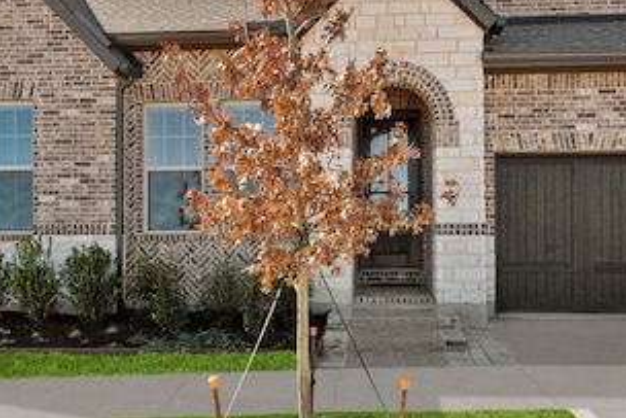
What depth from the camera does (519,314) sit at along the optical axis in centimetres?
1033

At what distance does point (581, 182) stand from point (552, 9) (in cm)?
322

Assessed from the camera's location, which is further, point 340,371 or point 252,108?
point 252,108

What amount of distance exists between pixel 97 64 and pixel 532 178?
698 centimetres

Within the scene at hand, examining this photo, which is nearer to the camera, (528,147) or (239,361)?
(239,361)

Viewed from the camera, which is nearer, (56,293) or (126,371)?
(126,371)

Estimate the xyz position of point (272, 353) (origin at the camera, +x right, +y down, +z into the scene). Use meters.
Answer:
(-0.47, 1.71, 8.19)

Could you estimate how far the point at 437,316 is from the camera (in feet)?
30.1

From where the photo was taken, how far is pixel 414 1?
9524 mm

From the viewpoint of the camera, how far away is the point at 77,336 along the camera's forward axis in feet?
31.0

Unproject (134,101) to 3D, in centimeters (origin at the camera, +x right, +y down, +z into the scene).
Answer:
(-286, -174, 1088)

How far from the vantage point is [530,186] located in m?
10.3

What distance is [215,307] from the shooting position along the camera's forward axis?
9897 millimetres

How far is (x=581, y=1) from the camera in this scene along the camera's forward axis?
36.7 feet

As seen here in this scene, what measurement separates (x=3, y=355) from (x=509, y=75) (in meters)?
7.92

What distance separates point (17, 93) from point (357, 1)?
17.9ft

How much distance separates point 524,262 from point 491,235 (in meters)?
0.87

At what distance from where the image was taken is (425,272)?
10616 mm

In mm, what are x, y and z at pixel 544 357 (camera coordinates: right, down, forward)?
(2714, 1720, 7859)

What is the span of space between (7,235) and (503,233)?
303 inches

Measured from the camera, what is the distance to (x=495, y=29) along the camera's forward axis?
1022 cm
